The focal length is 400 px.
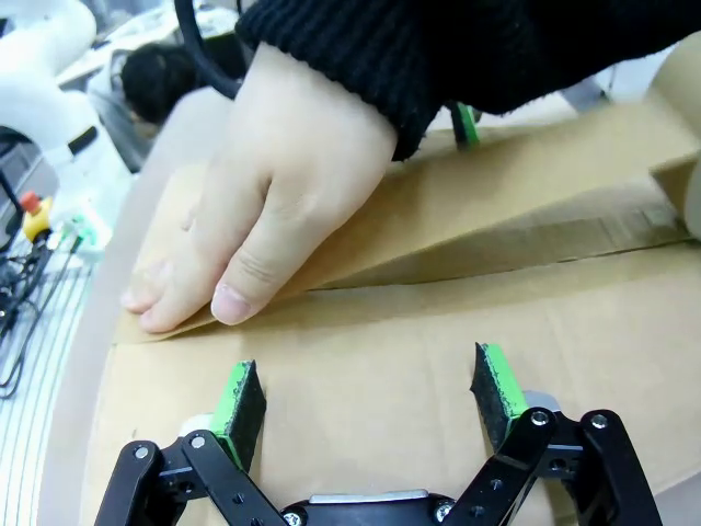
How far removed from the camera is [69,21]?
38.4 centimetres

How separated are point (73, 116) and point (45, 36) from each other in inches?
5.14

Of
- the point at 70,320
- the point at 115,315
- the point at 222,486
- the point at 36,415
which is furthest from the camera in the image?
the point at 70,320

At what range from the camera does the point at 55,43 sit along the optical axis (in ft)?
1.202

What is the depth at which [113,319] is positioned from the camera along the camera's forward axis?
0.314 m

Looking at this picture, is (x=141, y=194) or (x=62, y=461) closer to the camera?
(x=62, y=461)

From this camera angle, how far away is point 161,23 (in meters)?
1.335

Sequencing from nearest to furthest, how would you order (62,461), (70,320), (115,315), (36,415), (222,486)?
(222,486), (62,461), (115,315), (36,415), (70,320)

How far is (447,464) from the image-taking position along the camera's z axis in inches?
4.93

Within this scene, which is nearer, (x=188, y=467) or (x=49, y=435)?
(x=188, y=467)

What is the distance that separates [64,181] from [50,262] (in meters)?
0.153

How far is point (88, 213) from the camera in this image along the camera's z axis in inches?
20.59

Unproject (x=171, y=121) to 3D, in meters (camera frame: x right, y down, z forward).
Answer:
(-0.274, -0.227, 0.538)

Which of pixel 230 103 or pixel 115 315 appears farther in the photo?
pixel 230 103

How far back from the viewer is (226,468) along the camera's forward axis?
0.082 meters

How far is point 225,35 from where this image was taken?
1216 mm

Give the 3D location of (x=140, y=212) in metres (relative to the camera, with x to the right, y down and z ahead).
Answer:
(-0.237, -0.066, 0.404)

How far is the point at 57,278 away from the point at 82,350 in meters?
0.348

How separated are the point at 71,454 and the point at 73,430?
0.021 meters

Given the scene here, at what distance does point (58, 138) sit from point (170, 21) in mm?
1305

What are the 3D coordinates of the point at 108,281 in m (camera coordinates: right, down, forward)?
(-0.238, 0.010, 0.343)

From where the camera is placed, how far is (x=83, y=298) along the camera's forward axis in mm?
521

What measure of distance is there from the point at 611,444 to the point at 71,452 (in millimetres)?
339
